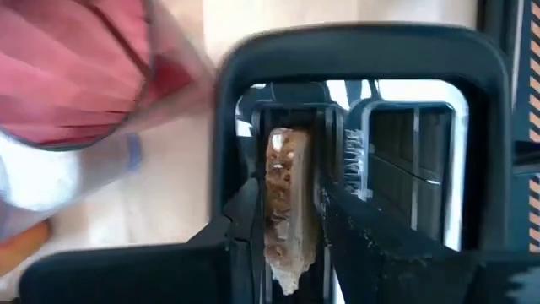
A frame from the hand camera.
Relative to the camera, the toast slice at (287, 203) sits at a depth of 100 millimetres.
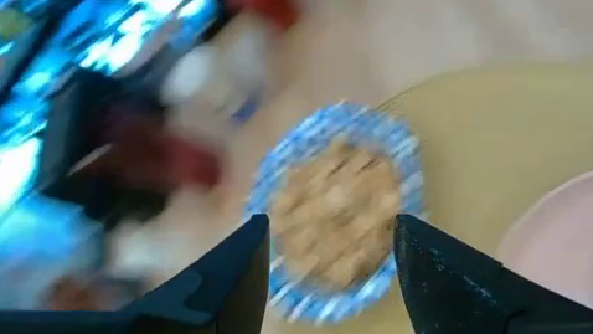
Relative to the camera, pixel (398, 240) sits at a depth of 102 millimetres.
